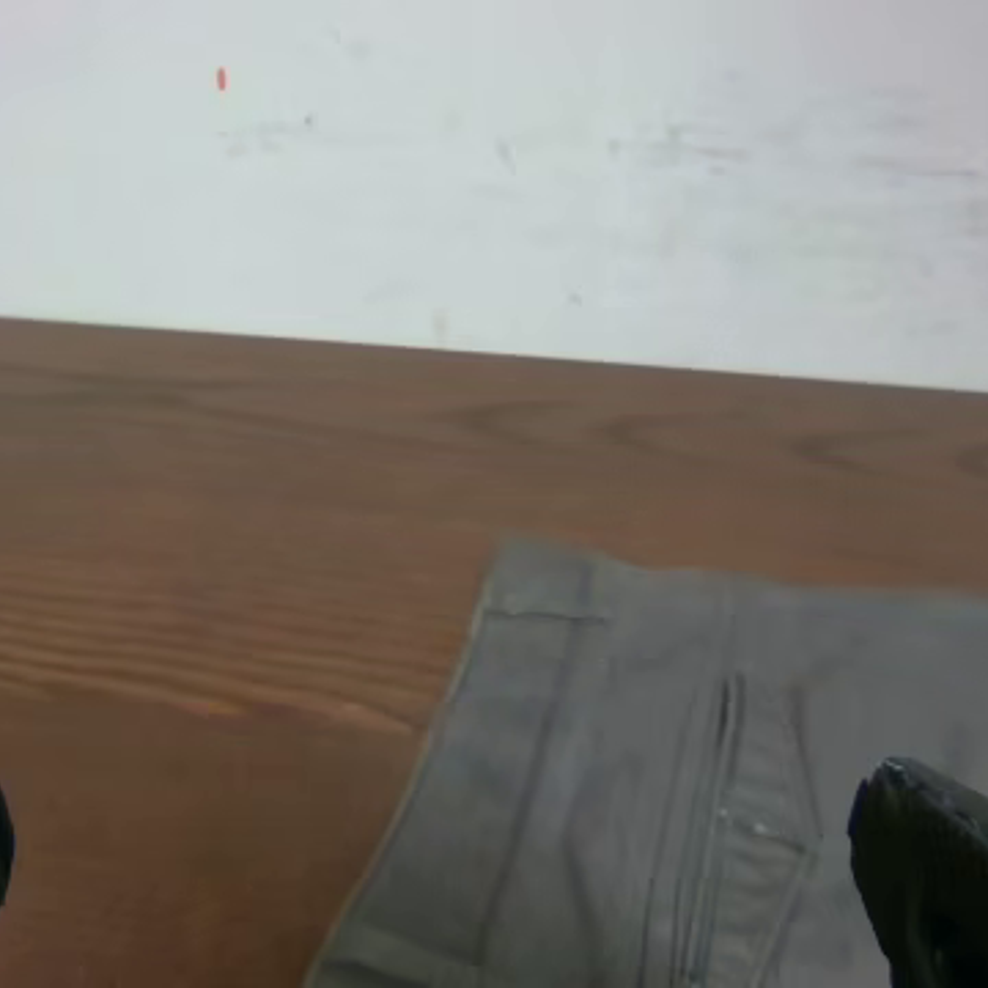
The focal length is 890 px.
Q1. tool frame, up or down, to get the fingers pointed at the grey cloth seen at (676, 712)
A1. down

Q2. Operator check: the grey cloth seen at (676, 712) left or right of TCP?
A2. right

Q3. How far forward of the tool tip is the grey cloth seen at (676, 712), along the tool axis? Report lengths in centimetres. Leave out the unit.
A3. 19.6

